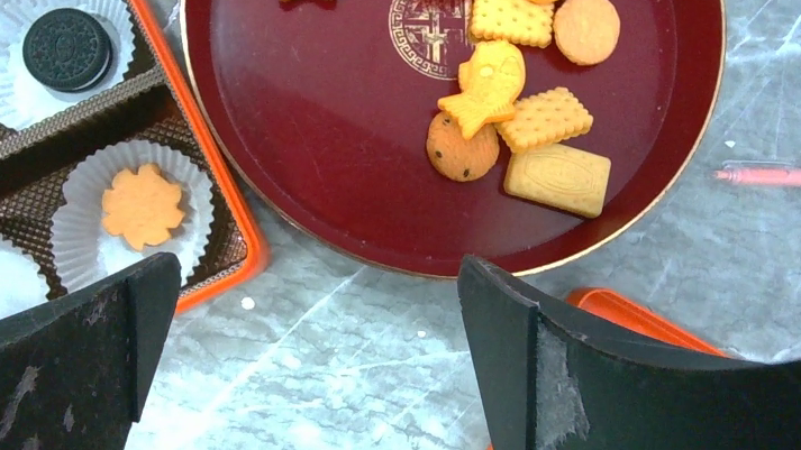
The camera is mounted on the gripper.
**Question:** The distance from the gripper fingertips to the dark red plate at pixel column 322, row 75 is what, in centimeters? Round it.
**Answer:** ~16 centimetres

**Question:** what's the forward distance to the gold emblem from the fingertips along the approach axis
(Unit: centimeters) Round it.
**Answer:** ~19 centimetres

**Question:** lateral offset of the gold emblem from the end effector's fingertips. (Unit: centimeters) Round it.
**Answer:** Right by 6 centimetres

**Question:** Is the orange tray at pixel column 600, row 302 on the gripper's right or left side?
**Answer:** Right

**Question:** What's the along-axis gap between the gripper tips and the orange tray at pixel column 600, row 302, in centimeters? Round it.
**Answer:** ~5 centimetres

